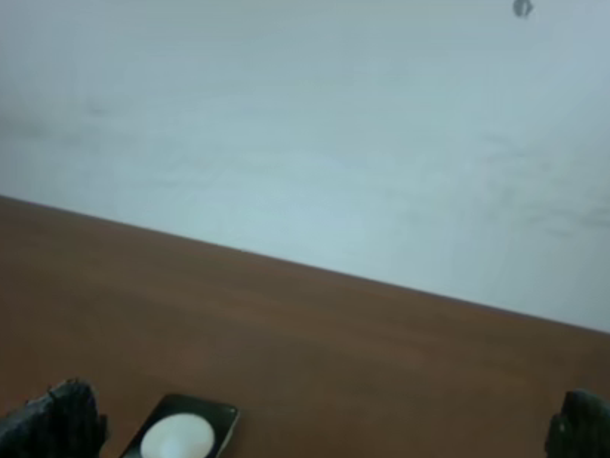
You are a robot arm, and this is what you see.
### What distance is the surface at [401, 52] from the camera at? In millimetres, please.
approximately 503 millimetres

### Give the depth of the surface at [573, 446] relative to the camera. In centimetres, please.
approximately 8.6 centimetres

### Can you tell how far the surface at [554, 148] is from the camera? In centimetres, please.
approximately 48.3 centimetres

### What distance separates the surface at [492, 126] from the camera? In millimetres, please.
approximately 498 millimetres

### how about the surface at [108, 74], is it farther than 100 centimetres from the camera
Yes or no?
no

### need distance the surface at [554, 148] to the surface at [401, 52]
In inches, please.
approximately 7.4 inches

